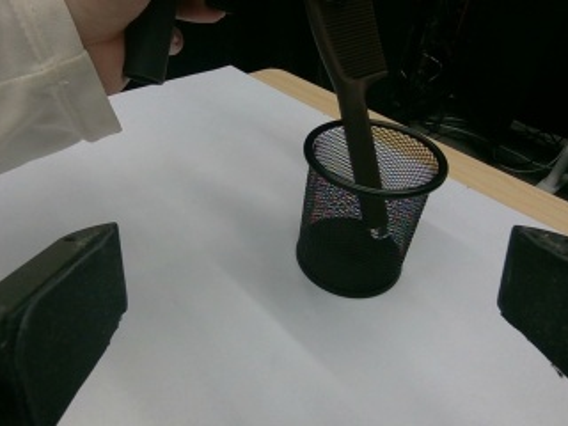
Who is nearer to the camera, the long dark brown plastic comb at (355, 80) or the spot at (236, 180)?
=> The long dark brown plastic comb at (355, 80)
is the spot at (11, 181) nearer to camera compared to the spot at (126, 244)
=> No
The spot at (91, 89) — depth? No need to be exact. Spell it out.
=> One hundred eighty-seven millimetres
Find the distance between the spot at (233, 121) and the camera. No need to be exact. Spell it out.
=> Four hundred sixty-six millimetres
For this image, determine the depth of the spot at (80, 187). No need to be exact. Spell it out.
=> Three hundred fifty-one millimetres
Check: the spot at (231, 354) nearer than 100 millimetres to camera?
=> No
